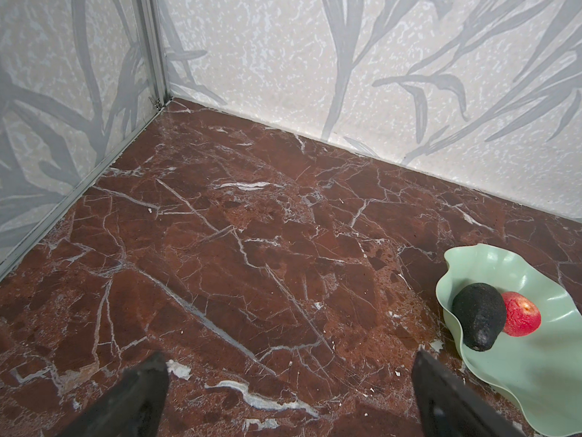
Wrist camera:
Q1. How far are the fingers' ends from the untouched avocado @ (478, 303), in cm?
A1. About 35.9 centimetres.

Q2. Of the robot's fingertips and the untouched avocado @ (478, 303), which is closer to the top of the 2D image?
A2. The untouched avocado @ (478, 303).

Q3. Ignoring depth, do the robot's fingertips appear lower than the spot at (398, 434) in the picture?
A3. No.

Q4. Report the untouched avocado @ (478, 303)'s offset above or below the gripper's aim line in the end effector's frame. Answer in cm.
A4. Down: 15.5 centimetres.

